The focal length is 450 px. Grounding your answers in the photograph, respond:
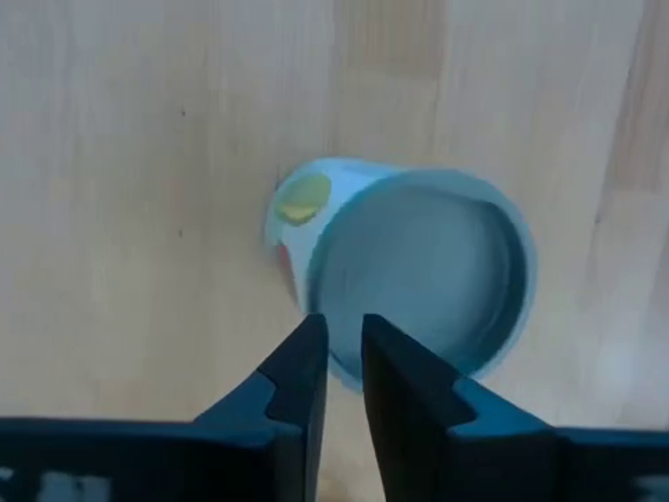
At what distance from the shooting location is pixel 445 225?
144 millimetres

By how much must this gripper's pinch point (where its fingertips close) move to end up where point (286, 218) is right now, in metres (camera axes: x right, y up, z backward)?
(-0.019, 0.032, -0.052)

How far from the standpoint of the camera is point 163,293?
18.2 centimetres

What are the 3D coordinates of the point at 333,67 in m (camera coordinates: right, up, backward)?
(-0.001, 0.072, -0.179)

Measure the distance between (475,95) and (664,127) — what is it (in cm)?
10.5

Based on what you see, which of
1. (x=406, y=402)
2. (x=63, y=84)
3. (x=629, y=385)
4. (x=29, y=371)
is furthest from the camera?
(x=629, y=385)

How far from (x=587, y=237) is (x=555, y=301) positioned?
0.036 m

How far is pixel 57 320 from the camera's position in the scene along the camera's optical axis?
173 millimetres

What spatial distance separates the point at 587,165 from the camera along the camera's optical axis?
224mm

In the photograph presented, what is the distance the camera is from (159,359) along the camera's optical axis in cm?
18.9

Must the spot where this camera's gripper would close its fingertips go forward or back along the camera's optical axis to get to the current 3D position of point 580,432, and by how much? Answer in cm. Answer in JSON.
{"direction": "back", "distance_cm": 7.3}

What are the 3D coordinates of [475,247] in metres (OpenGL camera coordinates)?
(0.045, 0.001, -0.147)

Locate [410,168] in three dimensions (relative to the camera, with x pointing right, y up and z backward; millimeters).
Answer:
(32, 36, -199)

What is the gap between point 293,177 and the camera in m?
0.180

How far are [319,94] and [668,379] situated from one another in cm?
26.8

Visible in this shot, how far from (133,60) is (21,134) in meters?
0.048

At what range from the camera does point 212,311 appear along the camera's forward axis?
190 mm

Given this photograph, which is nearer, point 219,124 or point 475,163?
point 219,124

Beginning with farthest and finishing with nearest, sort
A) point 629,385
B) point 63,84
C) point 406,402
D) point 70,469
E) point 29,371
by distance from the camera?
point 629,385 → point 29,371 → point 63,84 → point 406,402 → point 70,469

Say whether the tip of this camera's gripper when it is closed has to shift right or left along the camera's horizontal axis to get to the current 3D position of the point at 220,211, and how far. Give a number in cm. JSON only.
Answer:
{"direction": "left", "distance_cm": 4.8}

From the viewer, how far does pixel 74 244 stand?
168 mm

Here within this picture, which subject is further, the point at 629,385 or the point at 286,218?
the point at 629,385

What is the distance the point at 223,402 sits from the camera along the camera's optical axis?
0.205 ft

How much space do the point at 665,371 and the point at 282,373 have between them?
11.58 inches

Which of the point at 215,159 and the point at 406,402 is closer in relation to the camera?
the point at 406,402

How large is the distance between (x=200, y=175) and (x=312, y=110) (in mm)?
52

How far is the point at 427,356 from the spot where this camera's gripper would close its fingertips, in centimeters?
3.1
